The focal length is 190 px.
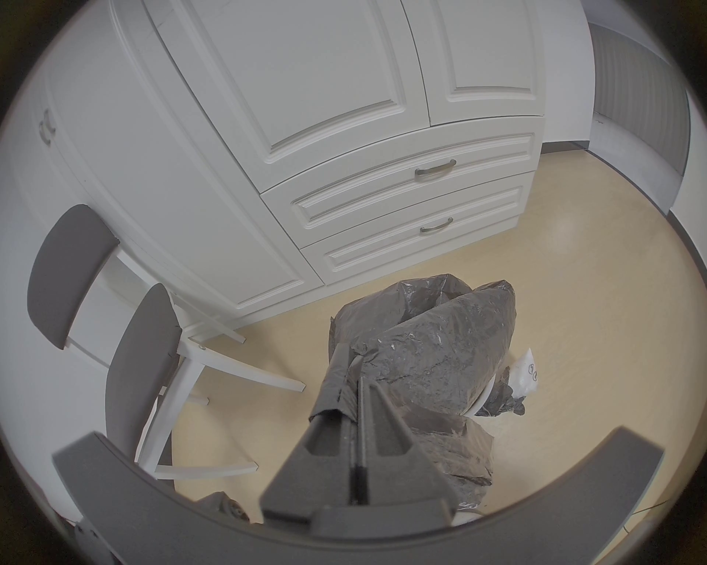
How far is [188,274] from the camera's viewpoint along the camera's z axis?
473 millimetres

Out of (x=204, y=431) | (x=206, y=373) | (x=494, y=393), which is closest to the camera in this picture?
(x=494, y=393)

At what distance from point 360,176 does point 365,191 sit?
0.131 ft

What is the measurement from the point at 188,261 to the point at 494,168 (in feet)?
2.948

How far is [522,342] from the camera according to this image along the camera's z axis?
0.416 m

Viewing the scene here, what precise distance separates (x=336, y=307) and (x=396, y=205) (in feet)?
1.337

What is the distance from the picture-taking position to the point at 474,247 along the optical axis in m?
0.636

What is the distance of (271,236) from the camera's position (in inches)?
17.98

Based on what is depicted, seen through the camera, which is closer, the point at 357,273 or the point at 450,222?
the point at 450,222

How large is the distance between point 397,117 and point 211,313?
2.818ft

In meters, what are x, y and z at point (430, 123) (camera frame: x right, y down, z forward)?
(0.162, -0.337, 0.312)

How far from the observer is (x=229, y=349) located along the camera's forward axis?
0.749 meters

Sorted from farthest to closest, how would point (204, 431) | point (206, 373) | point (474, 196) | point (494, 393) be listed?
1. point (206, 373)
2. point (204, 431)
3. point (474, 196)
4. point (494, 393)

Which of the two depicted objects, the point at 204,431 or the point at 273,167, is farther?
the point at 204,431

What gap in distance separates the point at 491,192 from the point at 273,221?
2.048 ft

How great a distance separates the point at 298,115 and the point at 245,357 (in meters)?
0.824

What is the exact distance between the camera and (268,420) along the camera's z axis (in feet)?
1.697

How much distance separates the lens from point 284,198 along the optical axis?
0.389m

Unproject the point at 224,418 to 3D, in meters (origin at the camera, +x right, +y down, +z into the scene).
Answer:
(-0.504, 0.524, 0.557)

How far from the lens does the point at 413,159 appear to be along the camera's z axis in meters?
0.372

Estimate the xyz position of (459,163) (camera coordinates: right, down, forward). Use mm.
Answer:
(263, -297, 388)

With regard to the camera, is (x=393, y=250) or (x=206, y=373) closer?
(x=393, y=250)

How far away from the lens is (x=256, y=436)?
493mm
